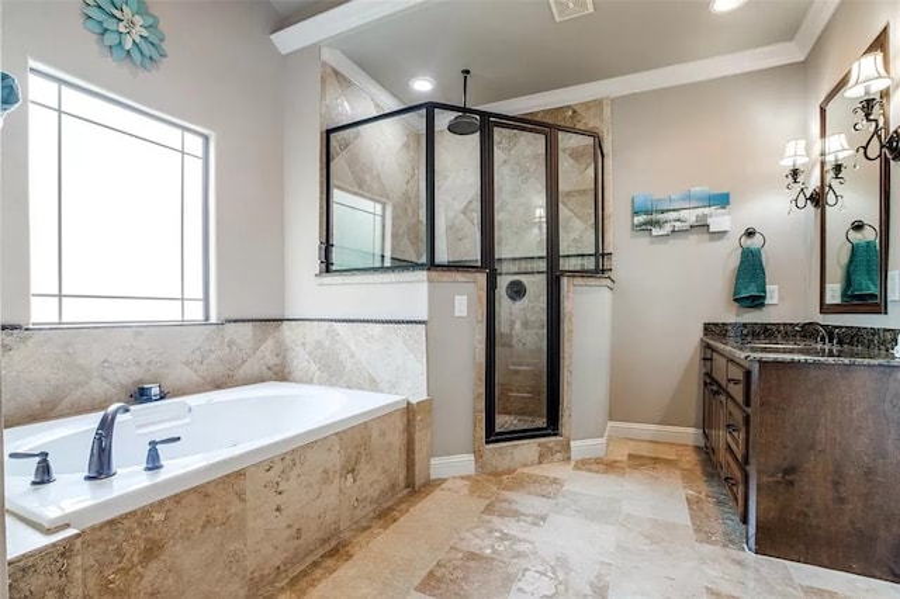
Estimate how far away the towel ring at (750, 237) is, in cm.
295.3
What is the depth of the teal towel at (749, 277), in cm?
288.3
